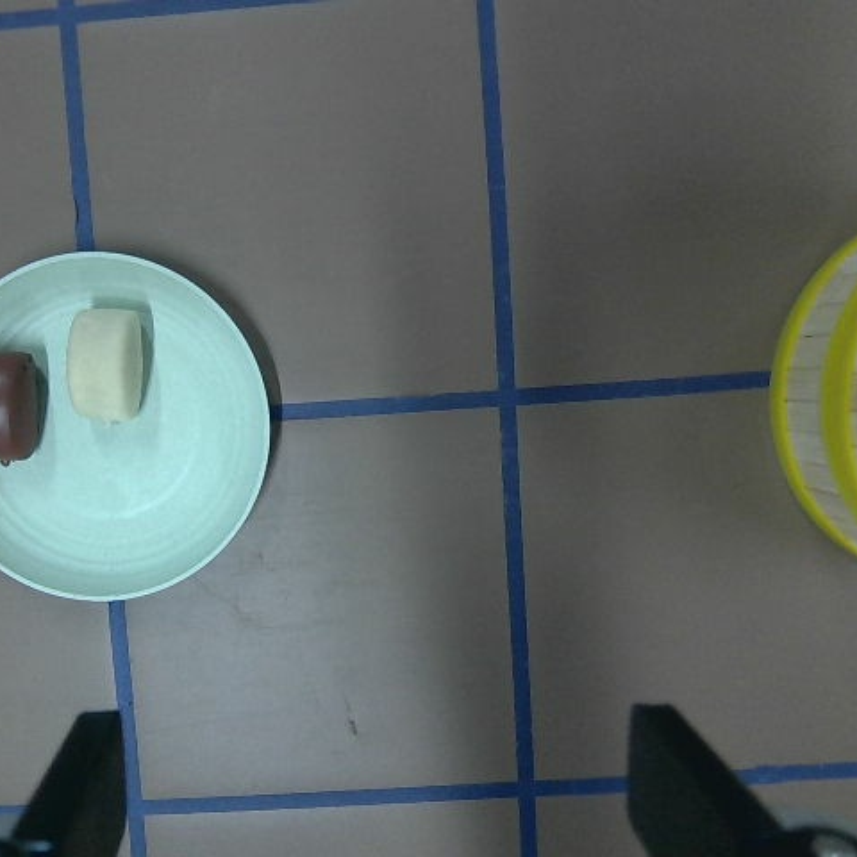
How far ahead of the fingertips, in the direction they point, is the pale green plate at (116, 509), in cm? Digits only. 33.8
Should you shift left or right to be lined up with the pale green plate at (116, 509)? left
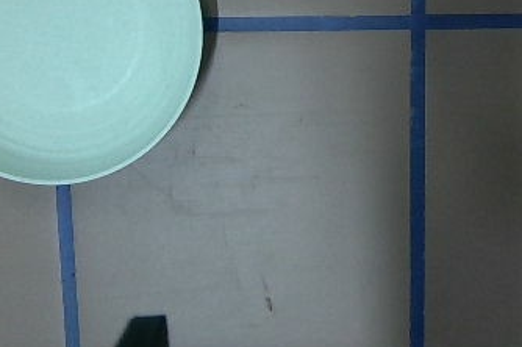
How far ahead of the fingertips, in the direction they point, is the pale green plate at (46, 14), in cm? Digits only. 32.8
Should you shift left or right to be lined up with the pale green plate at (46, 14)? left
